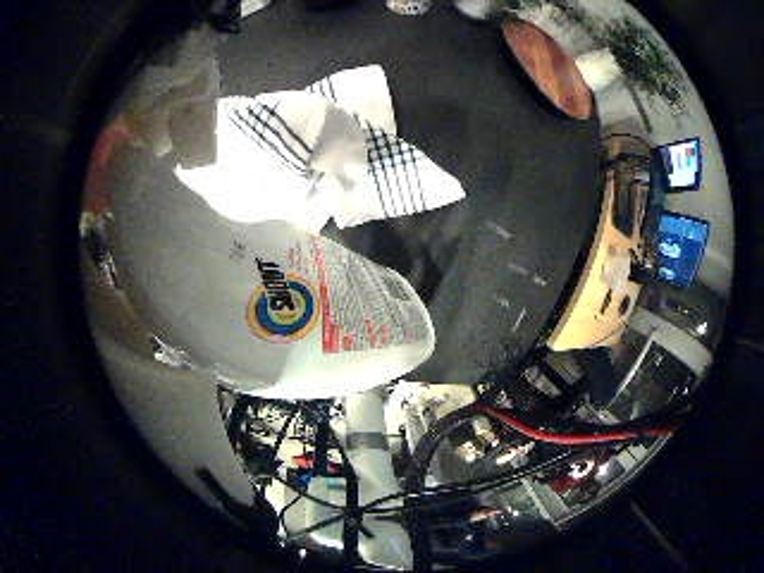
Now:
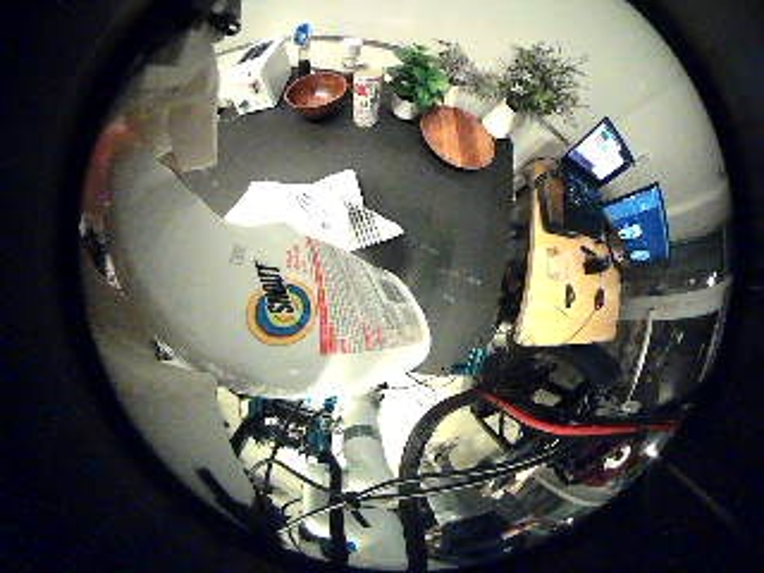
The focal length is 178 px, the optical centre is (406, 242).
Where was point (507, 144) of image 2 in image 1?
[595, 101]
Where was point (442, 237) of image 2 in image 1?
[521, 212]
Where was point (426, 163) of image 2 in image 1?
[506, 88]
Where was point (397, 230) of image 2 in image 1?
[458, 190]
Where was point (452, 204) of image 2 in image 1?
[540, 160]
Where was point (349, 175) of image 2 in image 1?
[376, 74]
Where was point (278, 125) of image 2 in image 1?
[267, 25]
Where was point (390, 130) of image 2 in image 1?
[451, 26]
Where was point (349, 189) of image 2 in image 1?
[374, 100]
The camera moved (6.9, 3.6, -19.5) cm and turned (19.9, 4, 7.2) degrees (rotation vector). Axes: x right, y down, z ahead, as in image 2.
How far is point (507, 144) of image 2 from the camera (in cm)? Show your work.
Same point in image 1: (595, 101)
Lens distortion: too large to triangulate
Depth: about 60.7 cm
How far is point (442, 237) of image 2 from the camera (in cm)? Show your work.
Same point in image 1: (521, 212)
Lens distortion: too large to triangulate
Depth: about 46.8 cm
